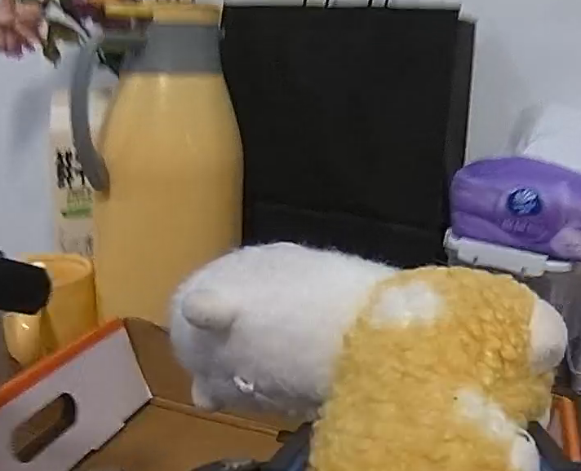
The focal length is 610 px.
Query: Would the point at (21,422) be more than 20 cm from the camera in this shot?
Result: yes
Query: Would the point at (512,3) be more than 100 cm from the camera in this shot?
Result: no
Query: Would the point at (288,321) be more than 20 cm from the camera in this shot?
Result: no
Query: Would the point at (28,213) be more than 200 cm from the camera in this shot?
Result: no
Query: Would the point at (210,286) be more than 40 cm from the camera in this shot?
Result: no
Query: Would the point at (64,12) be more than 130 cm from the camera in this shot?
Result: no
